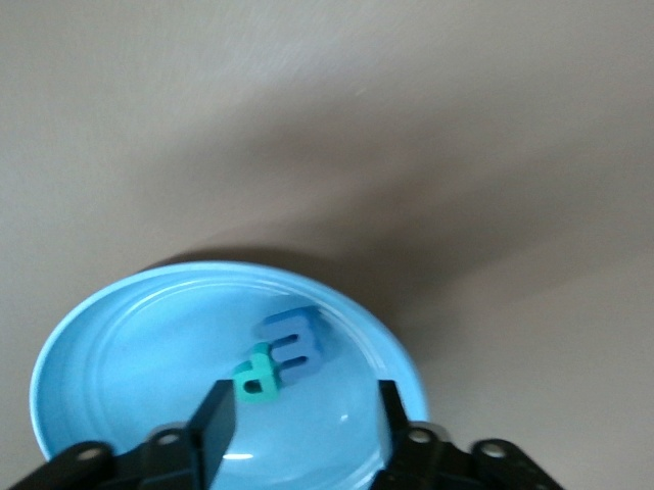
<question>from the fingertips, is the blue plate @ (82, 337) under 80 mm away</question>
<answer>No.</answer>
